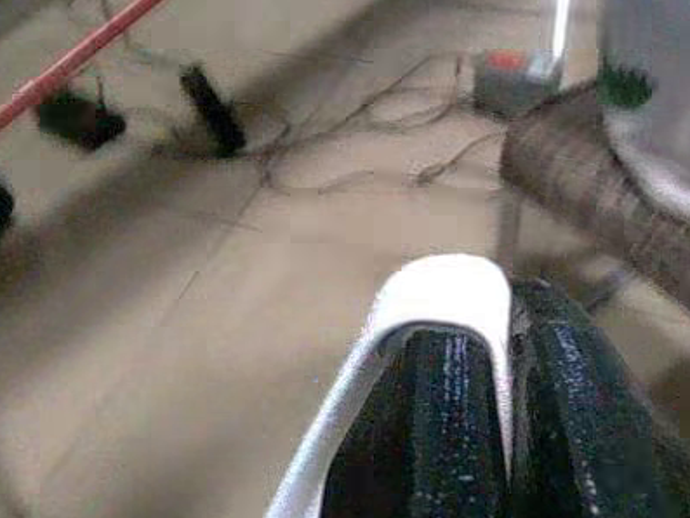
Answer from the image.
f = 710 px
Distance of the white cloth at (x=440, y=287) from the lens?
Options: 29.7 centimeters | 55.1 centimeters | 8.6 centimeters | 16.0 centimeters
8.6 centimeters
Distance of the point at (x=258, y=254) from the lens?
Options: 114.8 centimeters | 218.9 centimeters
114.8 centimeters
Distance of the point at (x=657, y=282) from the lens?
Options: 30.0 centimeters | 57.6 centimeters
57.6 centimeters
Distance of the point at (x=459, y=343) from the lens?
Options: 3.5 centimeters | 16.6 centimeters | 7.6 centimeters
7.6 centimeters
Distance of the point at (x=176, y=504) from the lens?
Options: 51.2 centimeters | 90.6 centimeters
90.6 centimeters
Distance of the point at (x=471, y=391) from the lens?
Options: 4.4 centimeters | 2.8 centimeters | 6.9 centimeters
6.9 centimeters
